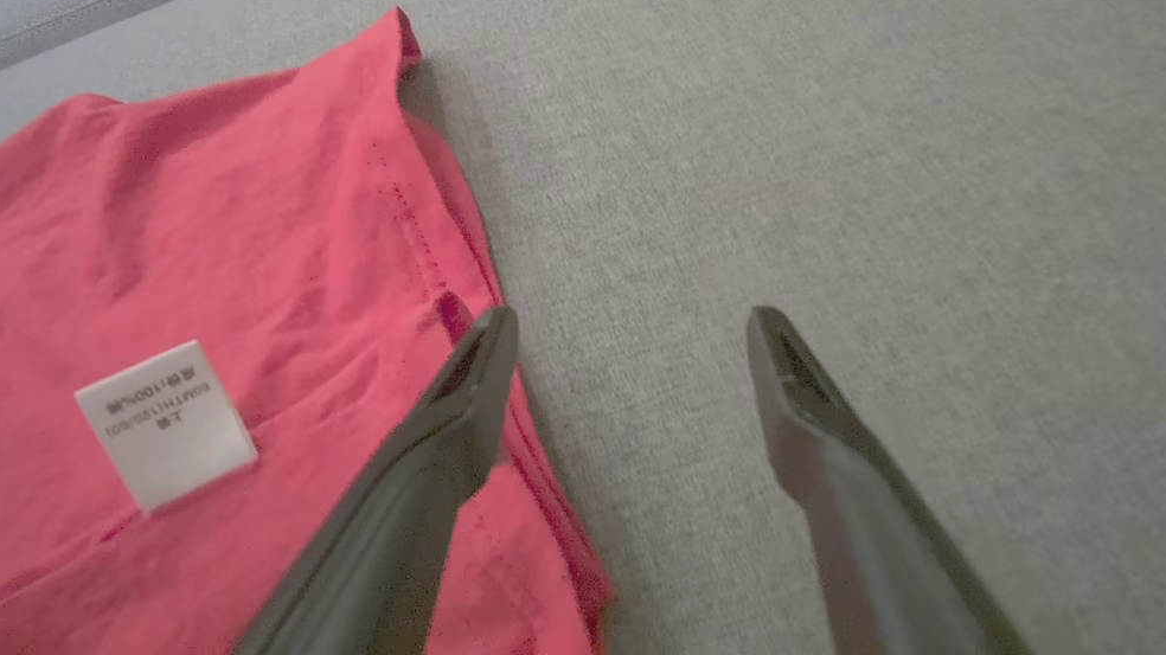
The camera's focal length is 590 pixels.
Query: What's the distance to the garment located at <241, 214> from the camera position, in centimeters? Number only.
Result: 18.8
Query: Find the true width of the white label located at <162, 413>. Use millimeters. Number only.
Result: 29
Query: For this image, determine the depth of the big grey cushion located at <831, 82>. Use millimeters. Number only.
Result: 201
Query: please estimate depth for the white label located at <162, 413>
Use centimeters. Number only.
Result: 13.5
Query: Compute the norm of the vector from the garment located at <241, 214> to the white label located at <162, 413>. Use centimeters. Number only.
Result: 7.6
